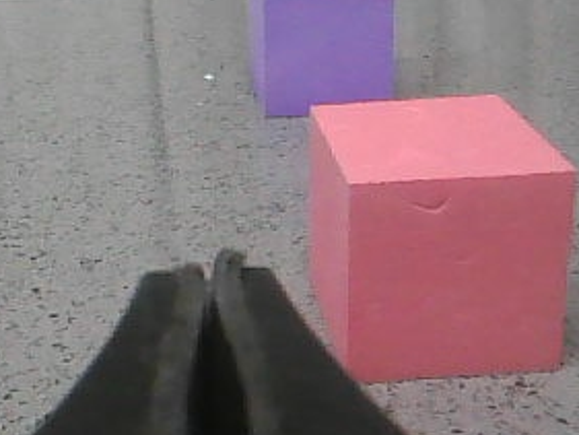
[request] Nearer to camera: the point at (81, 207), or the point at (563, 388)? Use a full sentence.
[reply] When the point at (81, 207) and the point at (563, 388) are compared by distance to the camera, the closer is the point at (563, 388).
[request] Tell me how far into the scene the point at (36, 17) sits, measured from the camera. Round it. Use a full sentence.
[reply] From the viewpoint of this photo, the point at (36, 17) is 64 cm away.
[request] How far back from the lens is the point at (227, 17)? Round it. Use a full sentence.
[reply] The point at (227, 17) has a depth from the camera of 63 cm.
[request] distance camera the point at (215, 17)
Round it. Use a full sentence.
[reply] The camera depth at the point at (215, 17) is 63 cm.
[request] Calculate the distance from the point at (563, 388) to the point at (215, 17). Round it. Use a full sentence.
[reply] A straight line from the point at (563, 388) to the point at (215, 17) would be 41 cm long.
[request] From the camera's point of view, is the point at (38, 423) more than 70 cm away? Answer yes or no.
[reply] no
[request] Taking depth into account, what's the distance between the point at (227, 17) and the point at (36, 17)? Round it. Use a full sentence.
[reply] Taking depth into account, the point at (227, 17) and the point at (36, 17) are 13 cm apart.
[request] The point at (474, 221) is how far from the camera? Round it. Use a full sentence.
[reply] The camera sees the point at (474, 221) at a depth of 27 cm.
